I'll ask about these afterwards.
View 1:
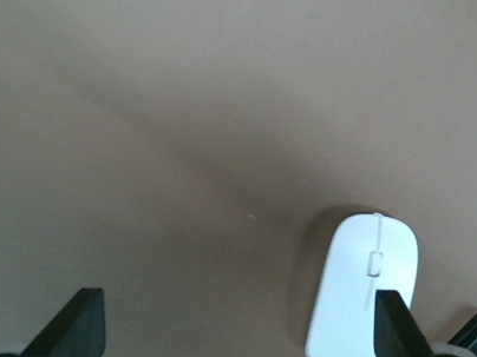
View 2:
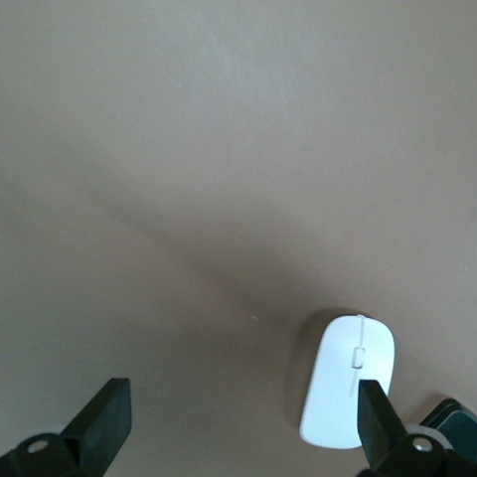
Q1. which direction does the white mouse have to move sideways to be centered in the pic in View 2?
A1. left

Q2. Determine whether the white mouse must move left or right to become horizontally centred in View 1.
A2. left

